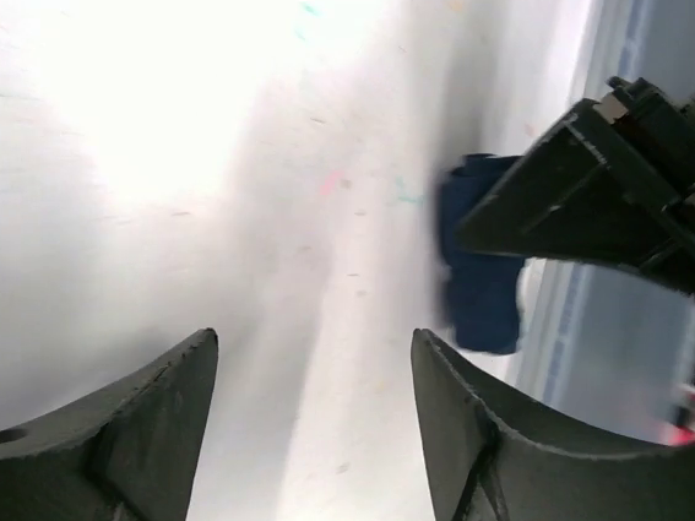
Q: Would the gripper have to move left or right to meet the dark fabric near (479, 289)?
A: For the dark fabric near (479, 289), it's right.
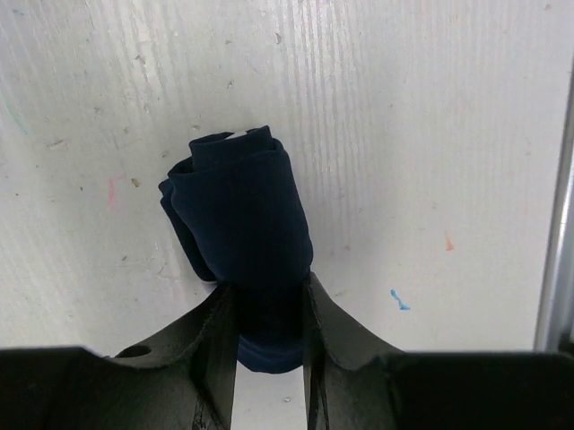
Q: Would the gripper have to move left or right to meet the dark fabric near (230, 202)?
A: For the dark fabric near (230, 202), it's left.
